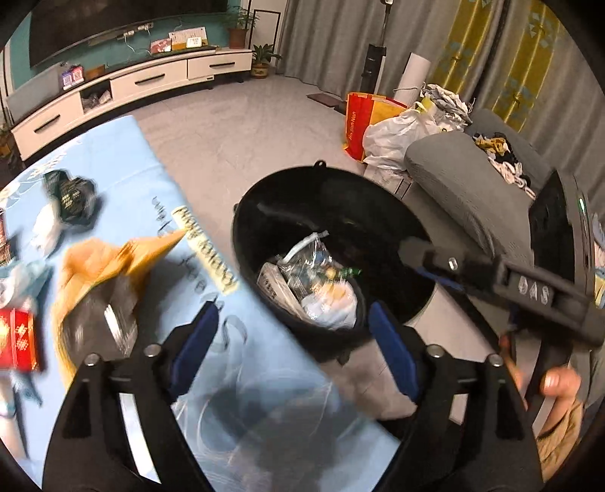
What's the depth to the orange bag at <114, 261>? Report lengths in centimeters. 10.2
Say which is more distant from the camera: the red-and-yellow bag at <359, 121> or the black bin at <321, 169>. red-and-yellow bag
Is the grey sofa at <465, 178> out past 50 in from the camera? No
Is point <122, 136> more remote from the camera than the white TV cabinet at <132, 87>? No
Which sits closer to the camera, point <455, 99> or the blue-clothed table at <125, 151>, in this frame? blue-clothed table at <125, 151>
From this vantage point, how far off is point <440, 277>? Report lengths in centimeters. 12.1
